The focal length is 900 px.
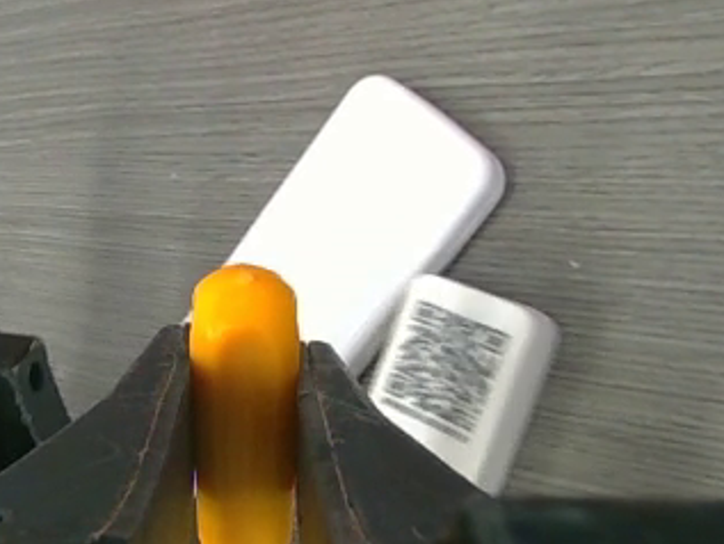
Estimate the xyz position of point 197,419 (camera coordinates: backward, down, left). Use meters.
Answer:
(-0.126, 0.021, 0.024)

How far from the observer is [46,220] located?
0.34 meters

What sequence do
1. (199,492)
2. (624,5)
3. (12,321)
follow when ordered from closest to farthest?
(199,492) < (624,5) < (12,321)

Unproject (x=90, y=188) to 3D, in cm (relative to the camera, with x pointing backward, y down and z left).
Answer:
(-32.9, -3.2, 10.3)

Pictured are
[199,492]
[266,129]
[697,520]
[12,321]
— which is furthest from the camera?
[12,321]

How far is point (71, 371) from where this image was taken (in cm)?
31.9

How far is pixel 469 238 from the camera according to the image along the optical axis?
0.813 ft

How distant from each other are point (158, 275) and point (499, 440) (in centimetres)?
14.0

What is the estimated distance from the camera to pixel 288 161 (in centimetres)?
28.3

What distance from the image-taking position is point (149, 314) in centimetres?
30.4

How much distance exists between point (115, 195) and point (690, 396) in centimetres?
20.6

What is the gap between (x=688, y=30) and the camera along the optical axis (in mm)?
227

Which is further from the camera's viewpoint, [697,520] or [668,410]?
[668,410]

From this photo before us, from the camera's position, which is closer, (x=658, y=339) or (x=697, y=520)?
(x=697, y=520)

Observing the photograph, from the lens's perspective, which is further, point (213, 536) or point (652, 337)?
point (652, 337)

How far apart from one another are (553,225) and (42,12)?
243 mm

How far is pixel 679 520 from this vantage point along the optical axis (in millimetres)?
36

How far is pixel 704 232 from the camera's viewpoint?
218mm

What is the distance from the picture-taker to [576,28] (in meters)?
0.24

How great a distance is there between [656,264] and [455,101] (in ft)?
0.24

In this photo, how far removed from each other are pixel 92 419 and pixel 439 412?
13.1cm

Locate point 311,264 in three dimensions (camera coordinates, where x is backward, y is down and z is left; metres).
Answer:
(-0.253, -0.002, 0.015)

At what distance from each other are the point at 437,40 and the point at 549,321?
92 mm
